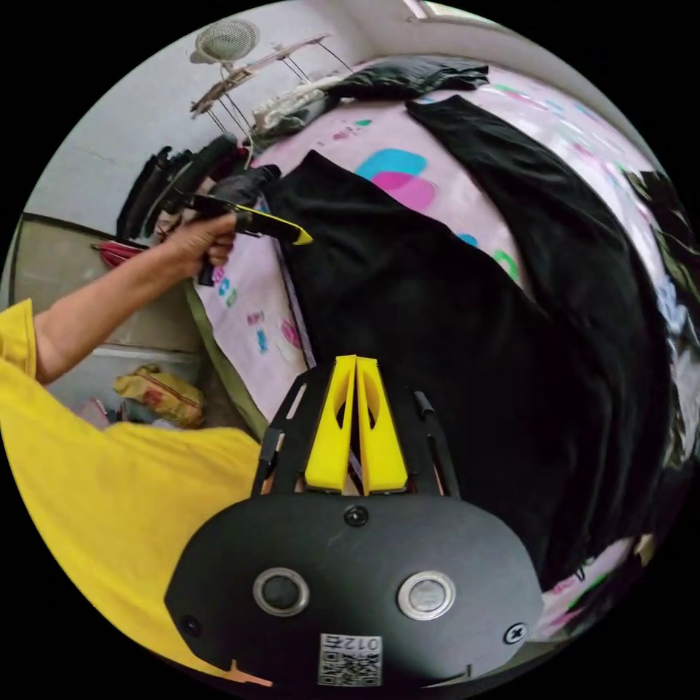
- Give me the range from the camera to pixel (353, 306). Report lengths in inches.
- Estimated at 11.2 inches.
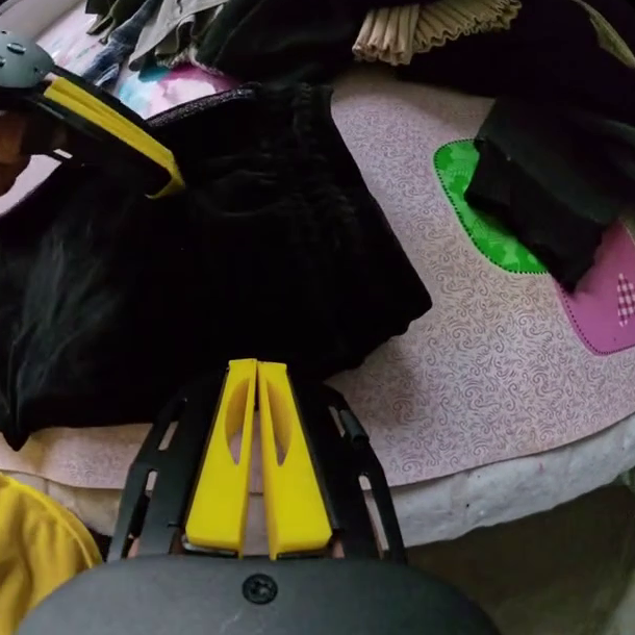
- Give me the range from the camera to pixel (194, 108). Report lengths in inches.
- Estimated at 7.6 inches.
